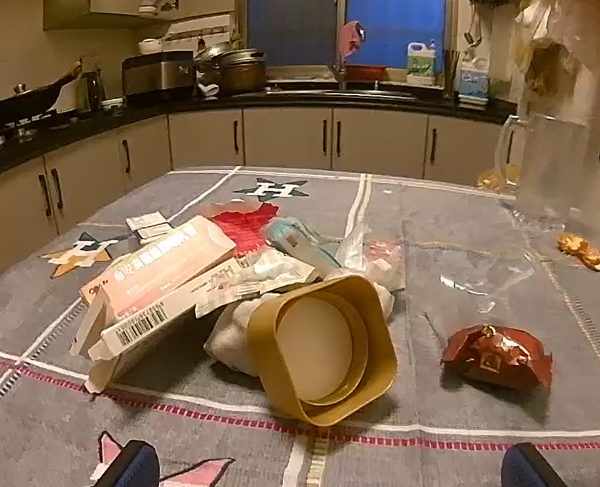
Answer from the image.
Can you tell how far the white barcode box at (144,331) is from the camera, in m? Approximately 0.20 meters
Give me the depth of the spot at pixel (161,143). Give it in m. Approximately 1.69 meters
Give an estimate of the distance between the spot at pixel (257,45) and the white barcode box at (144,331). Give it in m. Approximately 2.22 meters
If I'm looking through this camera, how far away is the spot at pixel (106,68), in m? Approximately 1.93 meters
Which one is closer up, the spot at pixel (469,47) or the spot at pixel (120,252)? The spot at pixel (120,252)
Estimate depth: the spot at pixel (452,130). Give it in m. Approximately 1.48 meters
Which is nearer in depth, the spot at pixel (592,91) or the spot at pixel (257,45)? The spot at pixel (592,91)
